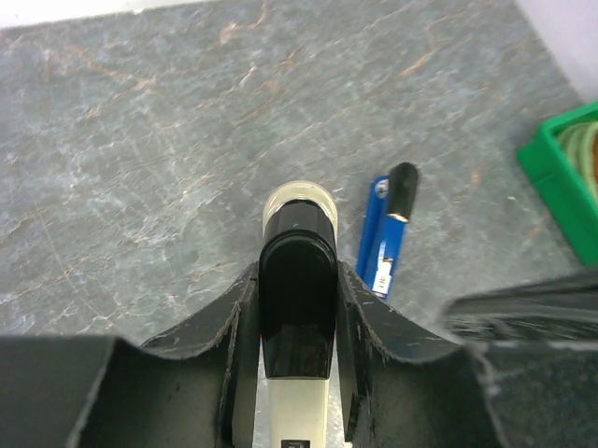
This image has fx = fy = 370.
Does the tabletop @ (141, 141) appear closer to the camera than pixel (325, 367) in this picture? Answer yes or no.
no
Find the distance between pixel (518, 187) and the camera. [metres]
0.482
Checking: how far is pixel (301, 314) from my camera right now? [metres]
0.128
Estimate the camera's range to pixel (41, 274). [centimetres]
31.9
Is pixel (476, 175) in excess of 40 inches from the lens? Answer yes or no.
no
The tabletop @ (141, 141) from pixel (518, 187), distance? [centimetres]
46.6
